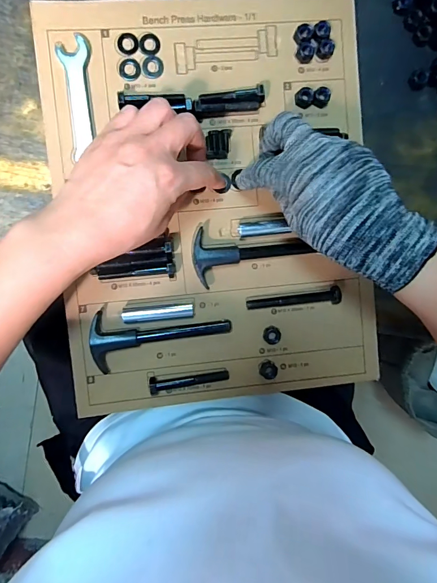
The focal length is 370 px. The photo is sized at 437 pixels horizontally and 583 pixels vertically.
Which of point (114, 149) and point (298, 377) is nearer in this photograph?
point (114, 149)

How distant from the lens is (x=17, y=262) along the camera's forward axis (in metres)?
0.239

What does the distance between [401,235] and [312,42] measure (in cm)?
21.4

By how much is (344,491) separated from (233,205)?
9.65 inches

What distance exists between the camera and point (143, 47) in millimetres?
327

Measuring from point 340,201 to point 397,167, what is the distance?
162 mm

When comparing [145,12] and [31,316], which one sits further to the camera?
[145,12]

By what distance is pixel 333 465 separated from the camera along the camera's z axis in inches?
10.32

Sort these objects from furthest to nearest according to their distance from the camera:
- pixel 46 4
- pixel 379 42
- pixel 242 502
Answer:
1. pixel 379 42
2. pixel 46 4
3. pixel 242 502

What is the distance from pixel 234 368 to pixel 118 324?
122 mm

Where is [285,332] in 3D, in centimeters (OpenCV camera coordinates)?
(6.6, 4.0, 36.8)

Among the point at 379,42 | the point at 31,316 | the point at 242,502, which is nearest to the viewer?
the point at 242,502

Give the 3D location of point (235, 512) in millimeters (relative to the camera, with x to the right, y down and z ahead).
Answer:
(10, 132, 227)

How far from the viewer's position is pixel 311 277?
0.368 metres

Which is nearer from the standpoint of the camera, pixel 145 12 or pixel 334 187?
pixel 334 187

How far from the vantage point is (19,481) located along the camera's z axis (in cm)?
106.4

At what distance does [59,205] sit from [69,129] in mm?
115

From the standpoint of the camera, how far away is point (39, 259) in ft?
0.793

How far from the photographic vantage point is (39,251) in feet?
0.792

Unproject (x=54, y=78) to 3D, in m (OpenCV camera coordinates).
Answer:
(-0.149, -0.193, 0.319)

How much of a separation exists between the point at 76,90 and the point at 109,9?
0.080 m

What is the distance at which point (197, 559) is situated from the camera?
0.210 metres

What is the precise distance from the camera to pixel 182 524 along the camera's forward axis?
22.0 centimetres
